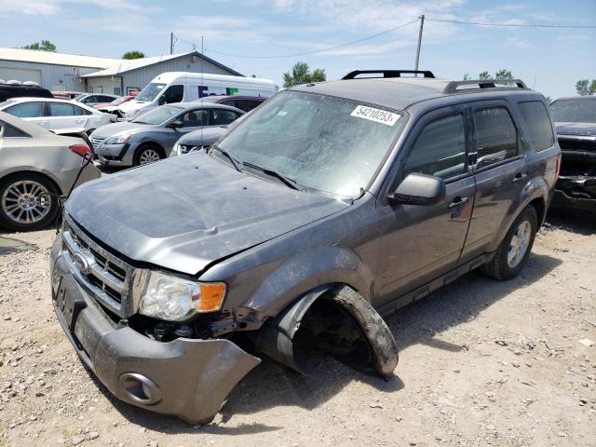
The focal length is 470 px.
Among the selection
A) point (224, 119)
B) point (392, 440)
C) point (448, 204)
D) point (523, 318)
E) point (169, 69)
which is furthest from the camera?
point (169, 69)

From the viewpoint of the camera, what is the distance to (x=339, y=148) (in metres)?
3.24

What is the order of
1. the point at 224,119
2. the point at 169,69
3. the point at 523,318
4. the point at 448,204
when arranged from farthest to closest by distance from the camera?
the point at 169,69, the point at 224,119, the point at 523,318, the point at 448,204

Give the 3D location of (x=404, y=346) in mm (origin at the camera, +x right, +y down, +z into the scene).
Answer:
(787, 911, 3500)

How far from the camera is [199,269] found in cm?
222

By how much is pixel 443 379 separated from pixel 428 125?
1752 millimetres

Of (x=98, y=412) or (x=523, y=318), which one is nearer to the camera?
(x=98, y=412)

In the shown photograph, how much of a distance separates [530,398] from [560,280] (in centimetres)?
247

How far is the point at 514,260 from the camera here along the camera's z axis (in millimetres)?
4906

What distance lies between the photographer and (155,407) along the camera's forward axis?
2.30 metres

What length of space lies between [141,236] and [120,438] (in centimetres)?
102

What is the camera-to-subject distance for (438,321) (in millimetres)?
3951

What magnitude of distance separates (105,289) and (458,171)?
104 inches

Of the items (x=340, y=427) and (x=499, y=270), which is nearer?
(x=340, y=427)

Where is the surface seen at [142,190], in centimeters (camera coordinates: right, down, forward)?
(-99, -21, 299)

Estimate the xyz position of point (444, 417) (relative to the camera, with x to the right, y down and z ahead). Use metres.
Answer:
(0.86, 1.14, 2.79)

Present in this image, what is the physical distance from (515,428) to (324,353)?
48.1 inches

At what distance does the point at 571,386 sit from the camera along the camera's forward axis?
323 centimetres

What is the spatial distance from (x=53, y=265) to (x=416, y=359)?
2.51m

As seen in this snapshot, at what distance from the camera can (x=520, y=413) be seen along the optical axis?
2881 mm

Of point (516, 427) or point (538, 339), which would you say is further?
point (538, 339)

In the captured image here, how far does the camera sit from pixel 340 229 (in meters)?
2.76

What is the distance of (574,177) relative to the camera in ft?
22.2
